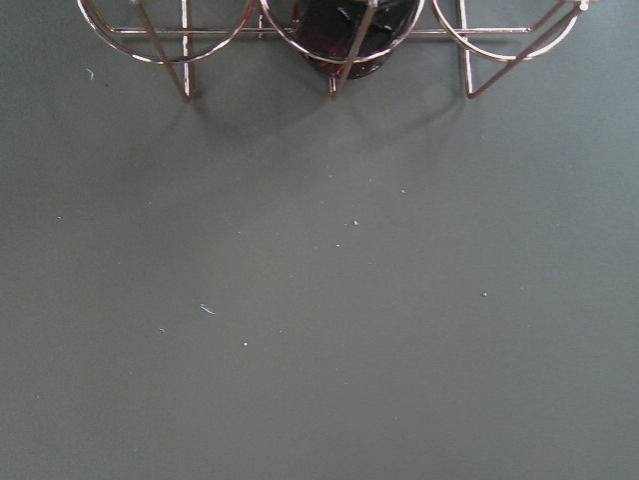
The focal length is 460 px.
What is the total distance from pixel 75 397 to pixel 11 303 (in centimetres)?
6.6

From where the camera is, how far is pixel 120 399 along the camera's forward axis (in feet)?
0.894

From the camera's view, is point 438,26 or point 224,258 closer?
point 224,258

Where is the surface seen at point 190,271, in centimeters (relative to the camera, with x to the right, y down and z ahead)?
(-7.8, 1.7, 28.0)

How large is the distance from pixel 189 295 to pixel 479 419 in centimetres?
19.8

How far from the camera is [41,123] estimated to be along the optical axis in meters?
0.274

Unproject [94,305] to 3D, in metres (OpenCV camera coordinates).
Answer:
(-0.133, 0.037, 0.273)

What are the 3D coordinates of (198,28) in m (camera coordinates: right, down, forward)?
(-0.075, -0.132, 0.285)

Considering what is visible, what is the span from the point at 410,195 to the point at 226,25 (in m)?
0.156

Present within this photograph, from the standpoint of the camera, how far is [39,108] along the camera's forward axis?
0.274m

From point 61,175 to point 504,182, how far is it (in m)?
0.275

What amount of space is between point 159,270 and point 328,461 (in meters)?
0.155

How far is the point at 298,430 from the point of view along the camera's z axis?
0.927 ft

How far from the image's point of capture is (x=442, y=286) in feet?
0.970

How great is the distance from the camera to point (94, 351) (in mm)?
272

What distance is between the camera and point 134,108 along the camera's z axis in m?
0.280

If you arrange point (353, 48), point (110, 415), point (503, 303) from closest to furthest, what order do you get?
point (353, 48) < point (110, 415) < point (503, 303)

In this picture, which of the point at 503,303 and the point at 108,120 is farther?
the point at 503,303

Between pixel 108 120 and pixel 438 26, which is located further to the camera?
pixel 438 26

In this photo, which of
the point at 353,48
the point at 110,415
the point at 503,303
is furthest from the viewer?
the point at 503,303

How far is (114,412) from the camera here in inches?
10.70

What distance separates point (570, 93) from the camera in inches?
12.23

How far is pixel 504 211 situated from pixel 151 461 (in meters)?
0.267
